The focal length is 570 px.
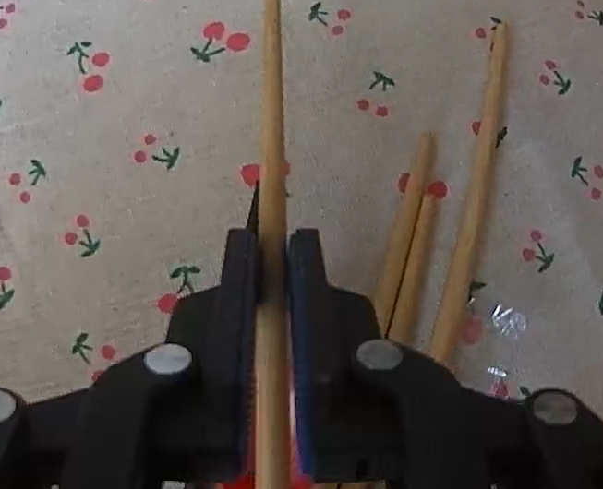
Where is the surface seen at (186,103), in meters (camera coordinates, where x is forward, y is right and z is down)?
(0.155, -0.032, -0.039)

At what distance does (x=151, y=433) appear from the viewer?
7.2cm

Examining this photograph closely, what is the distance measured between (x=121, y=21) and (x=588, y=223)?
154 mm

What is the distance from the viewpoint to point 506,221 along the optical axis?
0.15 m

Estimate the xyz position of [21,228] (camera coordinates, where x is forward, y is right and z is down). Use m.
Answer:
(0.148, -0.078, -0.001)

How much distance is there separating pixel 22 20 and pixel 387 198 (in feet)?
0.41

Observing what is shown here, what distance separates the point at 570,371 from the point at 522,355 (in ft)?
0.05

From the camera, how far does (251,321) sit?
0.305ft

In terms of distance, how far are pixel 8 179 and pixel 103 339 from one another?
5.4cm

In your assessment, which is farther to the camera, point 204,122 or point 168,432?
point 204,122

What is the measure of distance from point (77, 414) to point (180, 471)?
1.6 cm

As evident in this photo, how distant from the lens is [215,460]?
7.0 centimetres

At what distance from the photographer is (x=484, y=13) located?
0.16 m

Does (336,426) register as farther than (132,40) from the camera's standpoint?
No

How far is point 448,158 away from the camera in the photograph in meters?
0.15

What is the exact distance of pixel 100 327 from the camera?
0.14 meters

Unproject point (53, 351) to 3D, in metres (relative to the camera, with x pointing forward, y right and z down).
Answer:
(0.143, -0.066, 0.032)

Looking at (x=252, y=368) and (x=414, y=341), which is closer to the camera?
(x=252, y=368)

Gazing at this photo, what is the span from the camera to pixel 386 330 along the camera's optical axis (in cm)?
14.4

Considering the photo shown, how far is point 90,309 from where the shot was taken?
146mm
